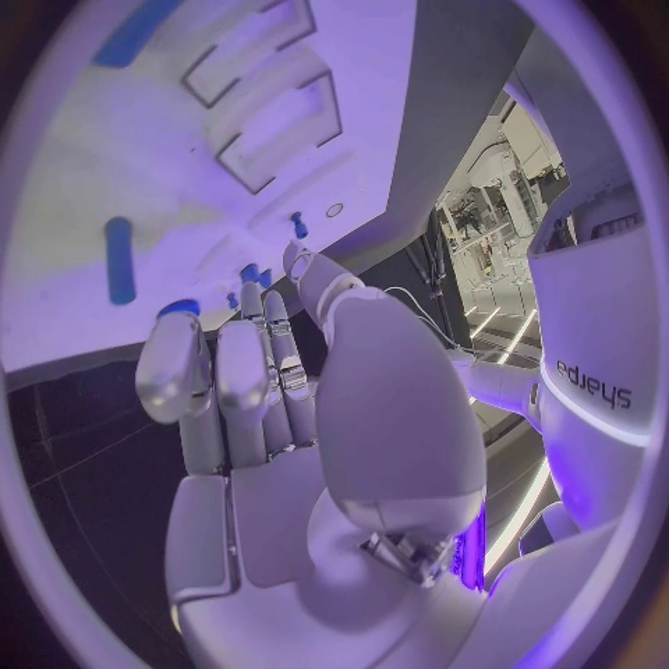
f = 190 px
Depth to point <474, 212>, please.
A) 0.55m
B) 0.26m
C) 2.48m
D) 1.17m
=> C) 2.48m
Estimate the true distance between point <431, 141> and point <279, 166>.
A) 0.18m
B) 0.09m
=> A) 0.18m
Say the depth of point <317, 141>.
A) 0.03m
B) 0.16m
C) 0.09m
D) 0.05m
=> C) 0.09m
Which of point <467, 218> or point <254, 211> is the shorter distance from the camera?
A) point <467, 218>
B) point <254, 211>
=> B) point <254, 211>
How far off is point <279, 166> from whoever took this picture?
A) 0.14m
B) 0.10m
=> B) 0.10m
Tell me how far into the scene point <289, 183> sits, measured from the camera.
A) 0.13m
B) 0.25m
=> A) 0.13m
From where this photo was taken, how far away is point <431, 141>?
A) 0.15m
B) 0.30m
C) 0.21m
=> A) 0.15m
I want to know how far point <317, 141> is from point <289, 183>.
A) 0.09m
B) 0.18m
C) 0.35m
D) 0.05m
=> D) 0.05m
